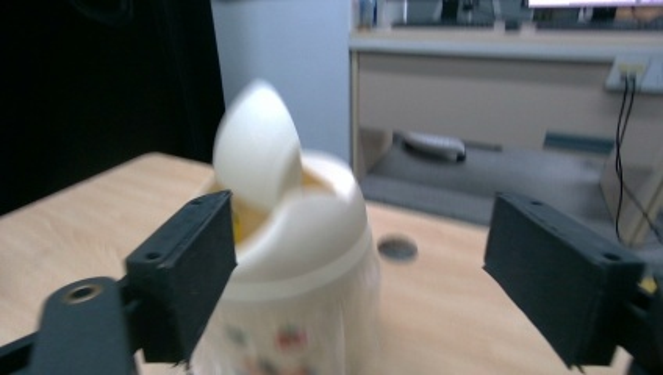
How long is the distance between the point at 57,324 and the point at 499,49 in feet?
4.617

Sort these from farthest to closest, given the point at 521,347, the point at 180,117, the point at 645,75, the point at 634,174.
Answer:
the point at 180,117 > the point at 634,174 > the point at 645,75 > the point at 521,347

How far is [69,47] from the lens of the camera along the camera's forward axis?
136.6 centimetres

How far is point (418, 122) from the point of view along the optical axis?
1487 millimetres

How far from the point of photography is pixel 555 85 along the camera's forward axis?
1181 millimetres

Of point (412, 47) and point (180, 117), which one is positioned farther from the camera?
point (180, 117)

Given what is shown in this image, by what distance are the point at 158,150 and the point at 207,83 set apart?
46.3 centimetres

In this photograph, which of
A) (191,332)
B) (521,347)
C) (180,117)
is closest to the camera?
(191,332)

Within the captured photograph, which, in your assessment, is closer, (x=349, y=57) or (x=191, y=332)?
(x=191, y=332)

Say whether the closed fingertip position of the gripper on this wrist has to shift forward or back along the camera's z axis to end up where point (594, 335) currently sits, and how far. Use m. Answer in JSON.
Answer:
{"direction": "back", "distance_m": 0.047}

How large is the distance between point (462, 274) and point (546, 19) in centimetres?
152.9

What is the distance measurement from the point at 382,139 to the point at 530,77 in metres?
0.921

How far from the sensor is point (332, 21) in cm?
142.9

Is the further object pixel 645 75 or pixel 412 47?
pixel 412 47

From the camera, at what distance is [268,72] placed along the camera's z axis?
5.566 ft

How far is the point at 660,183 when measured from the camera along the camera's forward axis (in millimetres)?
1167

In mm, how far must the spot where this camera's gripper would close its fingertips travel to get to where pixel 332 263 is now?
89

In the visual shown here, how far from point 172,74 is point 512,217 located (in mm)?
1821

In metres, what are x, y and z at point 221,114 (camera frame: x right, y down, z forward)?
(-0.592, -0.391, 1.834)

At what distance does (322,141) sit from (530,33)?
98.1 cm

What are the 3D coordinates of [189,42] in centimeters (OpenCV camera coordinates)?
(-66.0, -67.7, 158.6)

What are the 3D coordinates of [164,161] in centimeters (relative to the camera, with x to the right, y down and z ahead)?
(-32.6, -5.0, 66.7)

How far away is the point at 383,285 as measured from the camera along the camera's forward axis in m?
0.369

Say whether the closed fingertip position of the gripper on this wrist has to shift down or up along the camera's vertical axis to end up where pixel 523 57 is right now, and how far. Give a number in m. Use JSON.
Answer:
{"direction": "up", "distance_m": 0.464}

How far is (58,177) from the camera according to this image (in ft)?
4.837

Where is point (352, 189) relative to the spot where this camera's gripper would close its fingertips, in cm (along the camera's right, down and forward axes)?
(0.5, -0.5, 9.8)

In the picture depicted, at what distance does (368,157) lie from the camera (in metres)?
1.871
